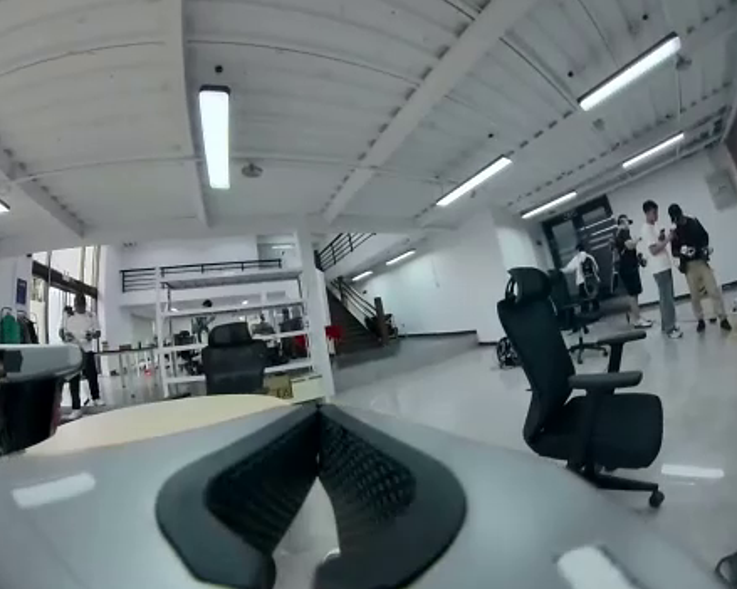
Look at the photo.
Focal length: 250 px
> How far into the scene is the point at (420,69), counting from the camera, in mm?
Roughly 1645 millimeters.
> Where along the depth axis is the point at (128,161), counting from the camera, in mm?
Roughly 1574 millimeters.
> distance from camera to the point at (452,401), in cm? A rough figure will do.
Roughly 273 centimeters.
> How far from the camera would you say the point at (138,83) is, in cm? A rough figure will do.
Roughly 97 centimeters.
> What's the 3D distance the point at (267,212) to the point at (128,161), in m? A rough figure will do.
Roughly 2.11 meters.
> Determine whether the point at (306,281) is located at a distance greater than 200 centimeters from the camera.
Yes.
